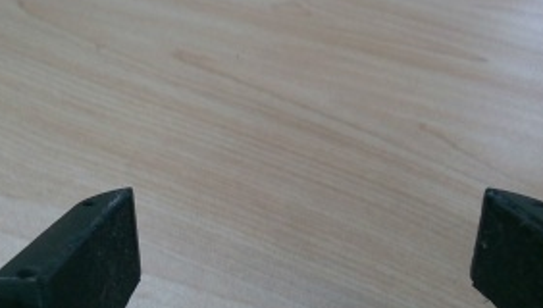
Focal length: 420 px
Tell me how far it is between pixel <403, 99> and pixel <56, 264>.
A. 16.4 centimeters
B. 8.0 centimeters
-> A
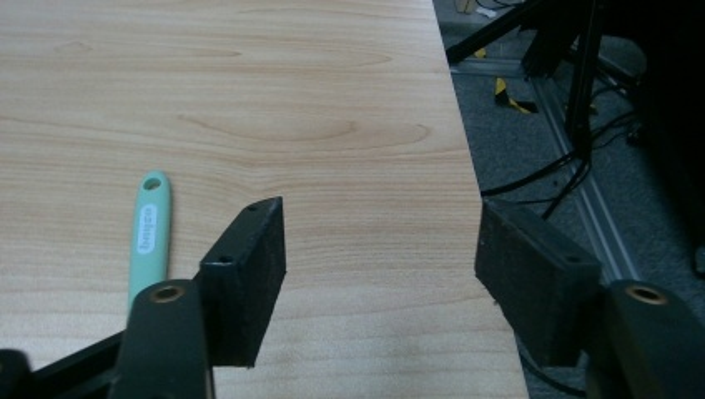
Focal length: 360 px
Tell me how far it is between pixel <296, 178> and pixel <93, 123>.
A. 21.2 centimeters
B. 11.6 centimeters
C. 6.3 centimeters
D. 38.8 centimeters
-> B
